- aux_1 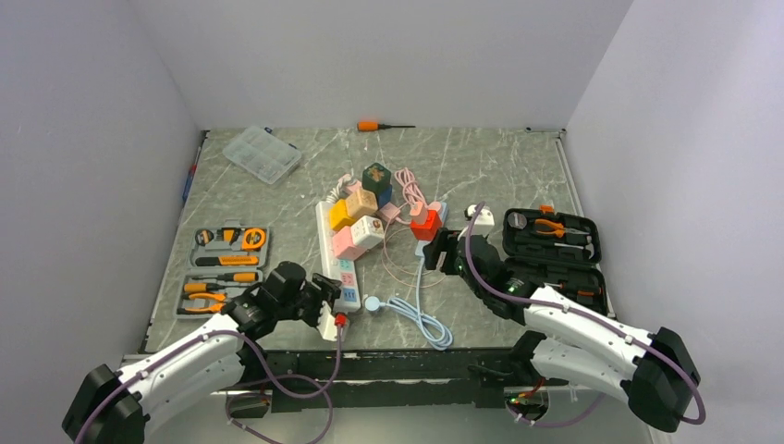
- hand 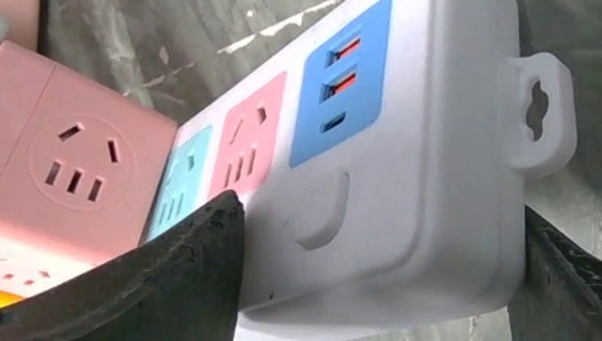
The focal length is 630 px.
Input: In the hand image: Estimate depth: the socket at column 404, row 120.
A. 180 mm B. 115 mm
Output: B.
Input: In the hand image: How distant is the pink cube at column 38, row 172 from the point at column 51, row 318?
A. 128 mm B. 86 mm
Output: A.
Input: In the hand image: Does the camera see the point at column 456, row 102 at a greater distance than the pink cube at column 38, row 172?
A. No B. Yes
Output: A.
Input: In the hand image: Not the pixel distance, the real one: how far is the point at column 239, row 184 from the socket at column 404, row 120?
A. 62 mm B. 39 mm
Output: A.
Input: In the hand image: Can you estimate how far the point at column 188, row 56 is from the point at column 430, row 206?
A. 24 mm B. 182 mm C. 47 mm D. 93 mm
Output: B.
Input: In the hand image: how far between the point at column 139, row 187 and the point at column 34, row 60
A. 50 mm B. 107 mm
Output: A.
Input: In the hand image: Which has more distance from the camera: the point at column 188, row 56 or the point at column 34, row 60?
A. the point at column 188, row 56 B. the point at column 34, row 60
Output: A.
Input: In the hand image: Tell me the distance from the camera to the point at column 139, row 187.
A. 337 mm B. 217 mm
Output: B.
